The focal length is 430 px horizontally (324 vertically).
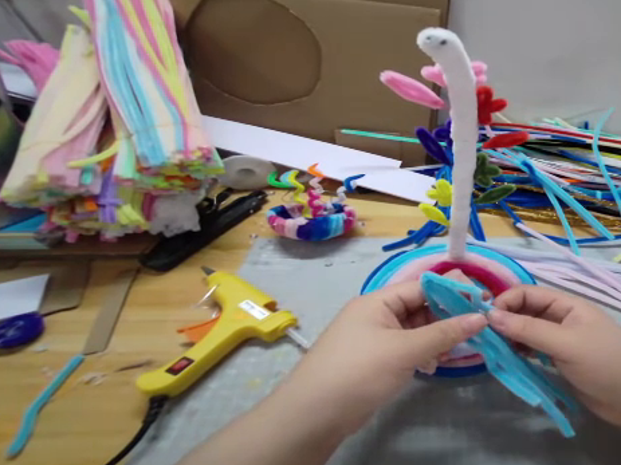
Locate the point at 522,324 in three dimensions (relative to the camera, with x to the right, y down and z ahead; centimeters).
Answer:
(12.2, 7.6, 23.9)

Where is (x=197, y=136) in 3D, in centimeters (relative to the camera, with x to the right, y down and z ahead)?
(-9.5, -11.9, 44.4)

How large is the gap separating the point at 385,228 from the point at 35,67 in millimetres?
436

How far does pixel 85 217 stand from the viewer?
17.96 inches

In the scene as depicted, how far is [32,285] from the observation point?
20.07 inches

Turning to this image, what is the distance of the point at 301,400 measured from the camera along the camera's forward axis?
232 mm

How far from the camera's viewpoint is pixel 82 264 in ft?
1.734

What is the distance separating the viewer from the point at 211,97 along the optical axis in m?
0.597

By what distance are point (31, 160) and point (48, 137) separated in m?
0.040

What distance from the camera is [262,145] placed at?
588 mm

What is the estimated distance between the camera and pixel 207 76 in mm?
576

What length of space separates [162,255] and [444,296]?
0.314 m

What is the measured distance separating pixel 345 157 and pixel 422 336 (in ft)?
1.277

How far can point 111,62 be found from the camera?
0.474 metres

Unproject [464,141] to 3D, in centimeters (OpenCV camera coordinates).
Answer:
(9.9, -8.1, 26.9)

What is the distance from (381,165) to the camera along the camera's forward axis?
55.5 centimetres

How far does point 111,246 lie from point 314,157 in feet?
0.776
